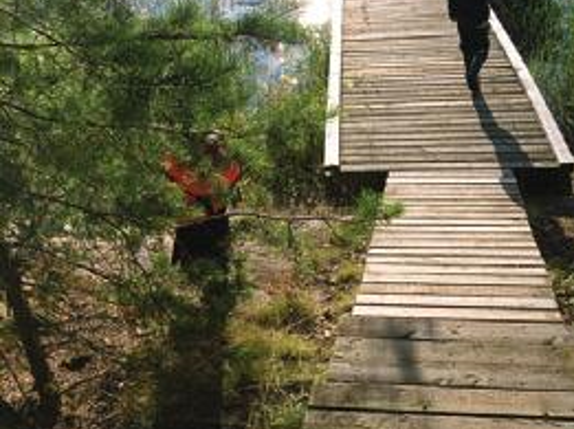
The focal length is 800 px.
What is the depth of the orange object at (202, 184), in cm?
398.8
